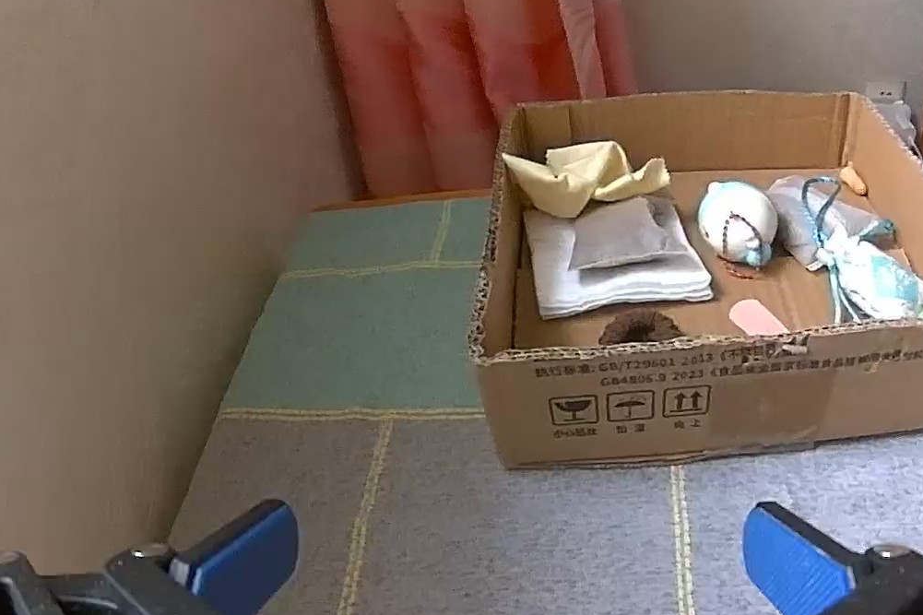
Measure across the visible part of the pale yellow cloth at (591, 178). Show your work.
Physical size ~ 9.1 cm
Edge pixels: (521, 189), (666, 167)
Size in the image = sqrt((666 - 521)**2 + (189 - 167)**2) = 147 px
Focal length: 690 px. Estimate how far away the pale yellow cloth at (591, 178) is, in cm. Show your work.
Depth = focal length * physical size / size in the image = 690 * 9.1 / 147 = 42.7 cm
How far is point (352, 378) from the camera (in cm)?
38.7
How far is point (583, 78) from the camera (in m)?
0.728
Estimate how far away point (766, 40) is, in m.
1.056
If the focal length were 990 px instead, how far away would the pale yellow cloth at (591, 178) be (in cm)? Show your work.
Depth = focal length * physical size / size in the image = 990 * 9.1 / 147 = 61.3 cm
